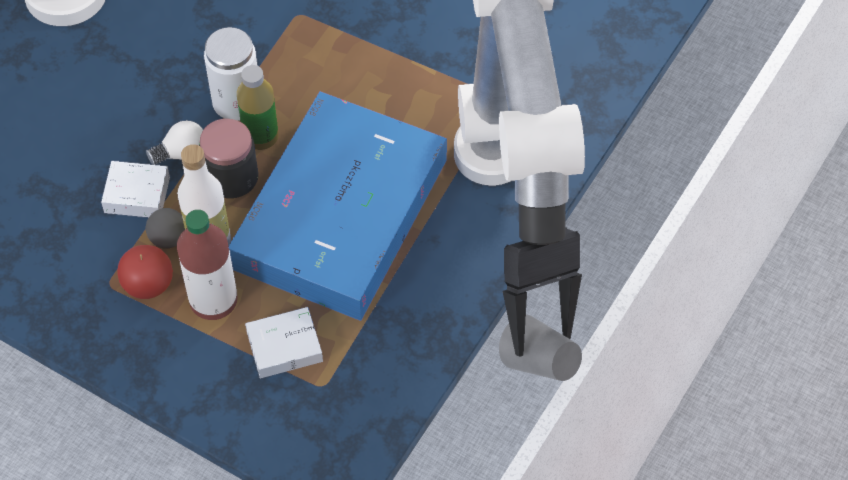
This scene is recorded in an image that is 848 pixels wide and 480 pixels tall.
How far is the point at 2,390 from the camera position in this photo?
3312mm

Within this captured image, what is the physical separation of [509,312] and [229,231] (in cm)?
53.5

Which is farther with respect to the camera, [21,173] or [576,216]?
[576,216]

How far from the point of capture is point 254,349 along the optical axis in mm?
2526

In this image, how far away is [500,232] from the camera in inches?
104.41

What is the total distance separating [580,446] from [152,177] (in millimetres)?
713

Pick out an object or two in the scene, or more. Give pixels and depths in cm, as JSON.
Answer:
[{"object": "bulb", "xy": [175, 142], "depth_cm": 267.6}, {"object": "ball", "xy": [164, 227], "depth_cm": 259.6}]

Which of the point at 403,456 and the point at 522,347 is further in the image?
the point at 403,456

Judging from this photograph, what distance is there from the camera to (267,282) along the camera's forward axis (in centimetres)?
260.5

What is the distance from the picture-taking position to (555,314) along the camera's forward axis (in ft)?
11.108

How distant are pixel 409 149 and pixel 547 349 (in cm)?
50.7

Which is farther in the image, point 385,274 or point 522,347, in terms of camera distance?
point 385,274

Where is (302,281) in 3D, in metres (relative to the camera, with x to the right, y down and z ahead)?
(-0.165, 0.057, 2.556)

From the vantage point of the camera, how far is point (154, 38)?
2.832 meters

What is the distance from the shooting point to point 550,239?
221.7 cm

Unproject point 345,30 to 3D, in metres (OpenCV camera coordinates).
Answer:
(-0.119, -0.317, 2.838)

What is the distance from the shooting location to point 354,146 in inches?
104.65

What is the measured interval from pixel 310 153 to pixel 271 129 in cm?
8.2
